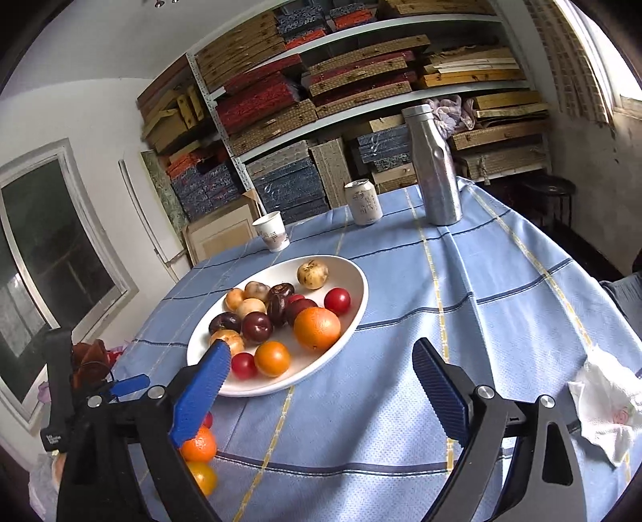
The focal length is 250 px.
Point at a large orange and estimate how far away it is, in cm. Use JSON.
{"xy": [317, 327], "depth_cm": 23.0}
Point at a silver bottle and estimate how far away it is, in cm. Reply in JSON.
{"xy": [431, 153], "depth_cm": 33.5}
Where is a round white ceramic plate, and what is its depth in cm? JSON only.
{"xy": [346, 276], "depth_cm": 33.0}
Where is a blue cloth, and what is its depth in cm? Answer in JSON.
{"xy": [360, 448], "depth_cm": 15.1}
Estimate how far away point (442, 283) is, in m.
0.275
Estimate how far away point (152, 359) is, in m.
0.375
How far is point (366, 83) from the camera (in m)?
1.036
